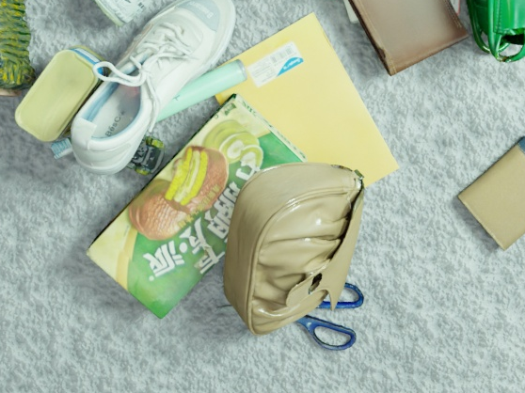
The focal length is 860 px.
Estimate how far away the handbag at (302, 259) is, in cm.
91.1
